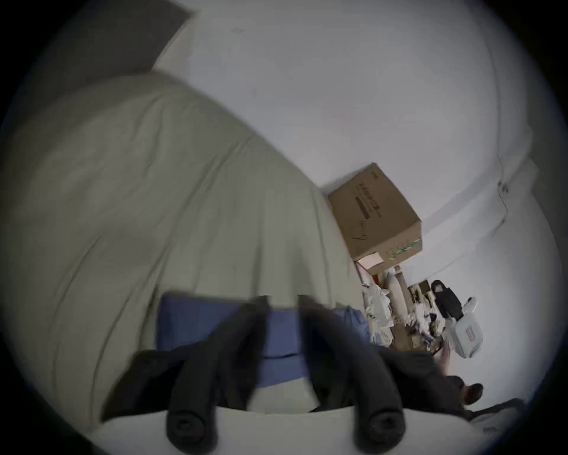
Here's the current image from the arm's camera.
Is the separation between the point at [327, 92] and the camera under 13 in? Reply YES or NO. NO
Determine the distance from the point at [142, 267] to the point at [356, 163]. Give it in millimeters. 1298
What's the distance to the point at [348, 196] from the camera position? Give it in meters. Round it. 1.21
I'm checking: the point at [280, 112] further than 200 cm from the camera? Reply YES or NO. NO
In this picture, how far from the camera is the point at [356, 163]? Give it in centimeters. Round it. 111
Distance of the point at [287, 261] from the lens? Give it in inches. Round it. 16
